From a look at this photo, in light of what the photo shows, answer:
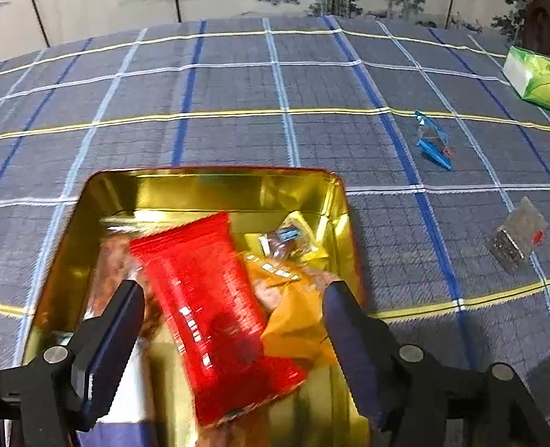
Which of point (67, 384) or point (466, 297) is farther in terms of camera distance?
point (466, 297)

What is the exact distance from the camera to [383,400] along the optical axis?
6.7 centimetres

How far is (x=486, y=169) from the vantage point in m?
0.297

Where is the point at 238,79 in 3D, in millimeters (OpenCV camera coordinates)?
(-41, -167, 370)

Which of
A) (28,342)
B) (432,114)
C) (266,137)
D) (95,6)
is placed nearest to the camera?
(28,342)

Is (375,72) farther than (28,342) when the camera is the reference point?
Yes

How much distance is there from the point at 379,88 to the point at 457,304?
0.265 m

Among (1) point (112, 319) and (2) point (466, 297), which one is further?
(2) point (466, 297)

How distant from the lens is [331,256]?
0.227m

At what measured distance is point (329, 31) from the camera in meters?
0.468

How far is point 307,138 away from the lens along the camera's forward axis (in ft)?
1.015

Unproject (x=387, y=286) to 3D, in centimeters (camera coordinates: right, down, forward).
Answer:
(7.8, 4.4, 22.4)

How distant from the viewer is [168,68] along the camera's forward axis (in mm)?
388

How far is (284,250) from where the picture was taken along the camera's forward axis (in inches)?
8.37

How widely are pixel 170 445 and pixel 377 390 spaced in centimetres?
14.8

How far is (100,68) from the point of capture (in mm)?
398

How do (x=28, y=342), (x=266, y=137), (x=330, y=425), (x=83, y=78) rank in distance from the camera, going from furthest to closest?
(x=83, y=78) > (x=266, y=137) > (x=330, y=425) > (x=28, y=342)

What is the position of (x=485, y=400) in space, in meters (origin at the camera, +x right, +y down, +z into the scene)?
(0.051, 0.042, 0.061)

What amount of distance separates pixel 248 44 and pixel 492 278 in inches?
16.26

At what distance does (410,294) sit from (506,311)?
86mm

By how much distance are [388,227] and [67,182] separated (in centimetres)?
28.2

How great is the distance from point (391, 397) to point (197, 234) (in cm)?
14.6

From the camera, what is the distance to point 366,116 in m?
0.335
